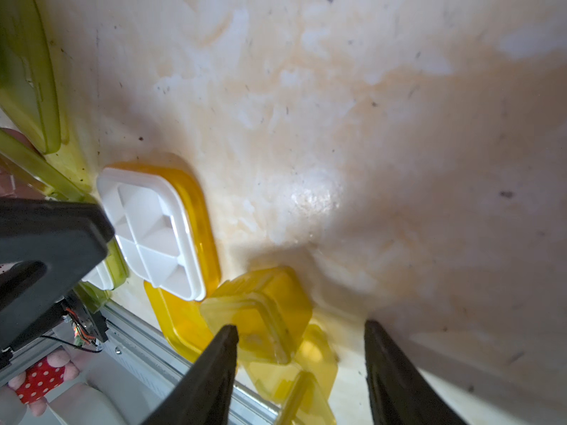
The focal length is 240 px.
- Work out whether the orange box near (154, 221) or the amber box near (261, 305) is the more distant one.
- The farther one is the orange box.
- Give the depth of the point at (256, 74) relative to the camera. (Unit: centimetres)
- The depth is 7.9 cm.
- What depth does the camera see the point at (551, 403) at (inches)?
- 2.7 in or so.
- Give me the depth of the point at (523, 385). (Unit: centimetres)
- 7.2 cm.
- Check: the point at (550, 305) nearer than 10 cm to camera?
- Yep
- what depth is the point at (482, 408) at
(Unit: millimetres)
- Maybe 82 mm.
